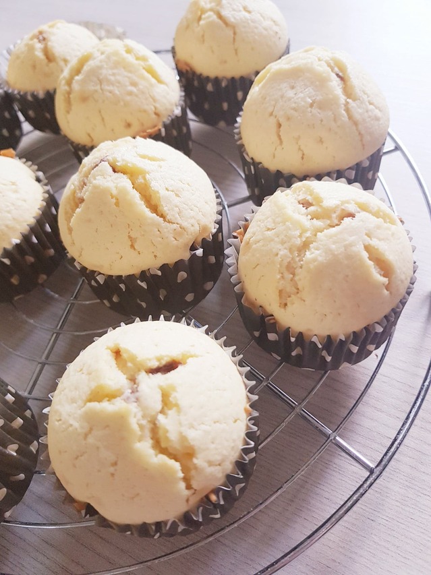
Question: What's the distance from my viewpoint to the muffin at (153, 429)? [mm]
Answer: 220 millimetres

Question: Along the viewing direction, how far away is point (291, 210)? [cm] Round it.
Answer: 25 centimetres

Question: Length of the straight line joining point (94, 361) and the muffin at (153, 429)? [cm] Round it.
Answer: 3 centimetres

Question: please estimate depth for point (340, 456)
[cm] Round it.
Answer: 26 centimetres

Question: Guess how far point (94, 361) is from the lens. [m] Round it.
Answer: 0.23 metres

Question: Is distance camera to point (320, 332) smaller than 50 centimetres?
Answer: yes

